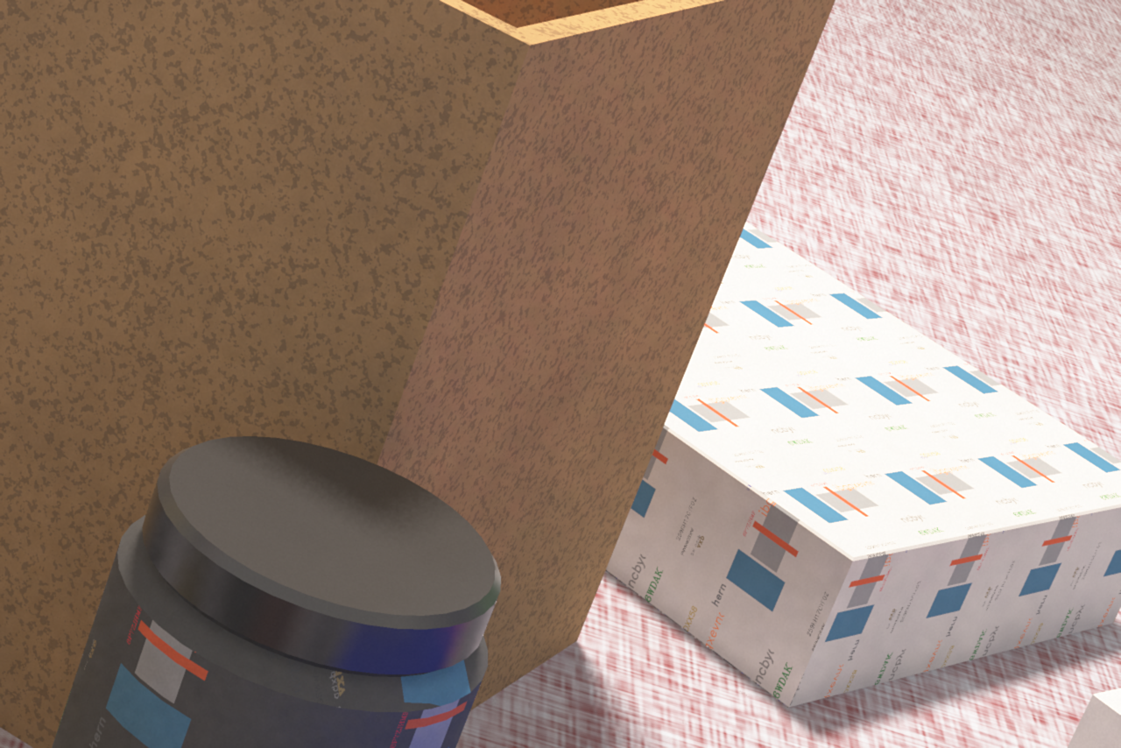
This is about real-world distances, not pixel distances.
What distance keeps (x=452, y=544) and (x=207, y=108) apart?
0.396 feet

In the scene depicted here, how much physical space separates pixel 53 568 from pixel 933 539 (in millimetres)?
309

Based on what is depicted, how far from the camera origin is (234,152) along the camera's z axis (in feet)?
2.232

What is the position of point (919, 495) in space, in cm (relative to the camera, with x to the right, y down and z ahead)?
(11.5, 3.9, 95.1)

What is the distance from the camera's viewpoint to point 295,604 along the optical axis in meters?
0.594

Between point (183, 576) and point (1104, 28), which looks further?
point (1104, 28)

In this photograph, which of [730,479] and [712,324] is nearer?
[730,479]

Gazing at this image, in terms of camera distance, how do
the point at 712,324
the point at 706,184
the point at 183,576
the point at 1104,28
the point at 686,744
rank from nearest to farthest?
the point at 183,576 → the point at 706,184 → the point at 686,744 → the point at 712,324 → the point at 1104,28

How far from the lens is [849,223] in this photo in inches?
54.46

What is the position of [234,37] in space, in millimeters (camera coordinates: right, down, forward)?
(-74, -76, 674)

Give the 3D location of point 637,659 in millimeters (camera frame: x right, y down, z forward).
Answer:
(23, 87, 900)

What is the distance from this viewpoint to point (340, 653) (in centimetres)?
59.9

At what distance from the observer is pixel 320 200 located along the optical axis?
0.673 metres

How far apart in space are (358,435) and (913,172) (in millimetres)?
860

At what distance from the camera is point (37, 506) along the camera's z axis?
0.725 metres

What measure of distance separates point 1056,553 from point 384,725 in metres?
0.433

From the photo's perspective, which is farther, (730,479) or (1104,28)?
(1104,28)

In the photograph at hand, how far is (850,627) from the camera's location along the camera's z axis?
0.908 m

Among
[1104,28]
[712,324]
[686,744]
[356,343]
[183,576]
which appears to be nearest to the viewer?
[183,576]

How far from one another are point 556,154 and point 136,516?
134 mm

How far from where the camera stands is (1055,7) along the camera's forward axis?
199.5cm

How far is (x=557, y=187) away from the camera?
699 mm

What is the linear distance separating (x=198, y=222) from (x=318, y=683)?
0.136m
